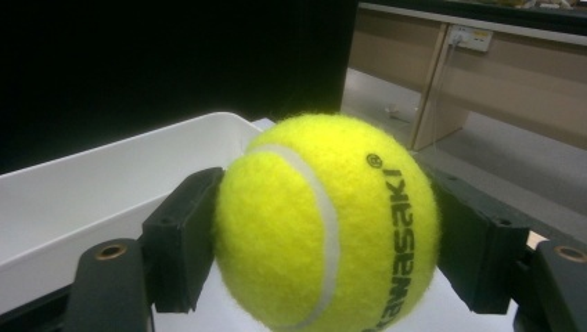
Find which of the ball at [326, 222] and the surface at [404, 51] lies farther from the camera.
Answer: surface at [404, 51]
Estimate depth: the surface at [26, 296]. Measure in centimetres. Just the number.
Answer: 17.3
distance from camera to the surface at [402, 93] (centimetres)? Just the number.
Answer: 243.2
